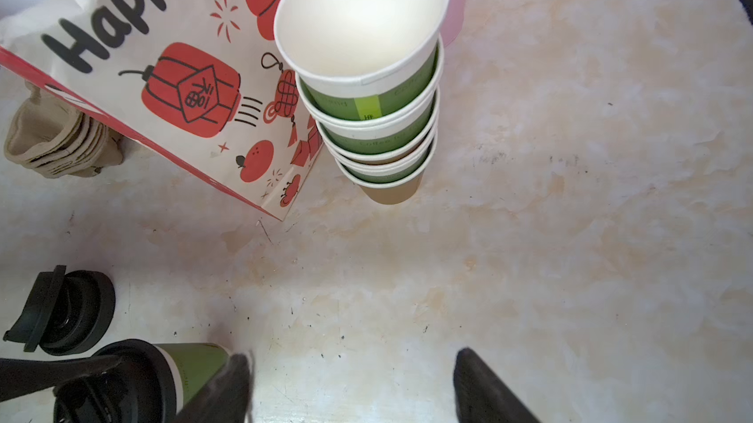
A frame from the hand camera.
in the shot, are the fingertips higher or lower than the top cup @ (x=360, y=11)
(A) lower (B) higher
A
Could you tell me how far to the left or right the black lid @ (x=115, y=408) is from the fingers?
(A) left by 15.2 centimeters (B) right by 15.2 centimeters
A
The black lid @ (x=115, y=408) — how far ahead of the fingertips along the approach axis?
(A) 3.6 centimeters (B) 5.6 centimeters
B
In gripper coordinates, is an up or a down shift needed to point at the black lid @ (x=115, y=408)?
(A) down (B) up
A
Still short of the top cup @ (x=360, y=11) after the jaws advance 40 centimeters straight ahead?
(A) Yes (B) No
B
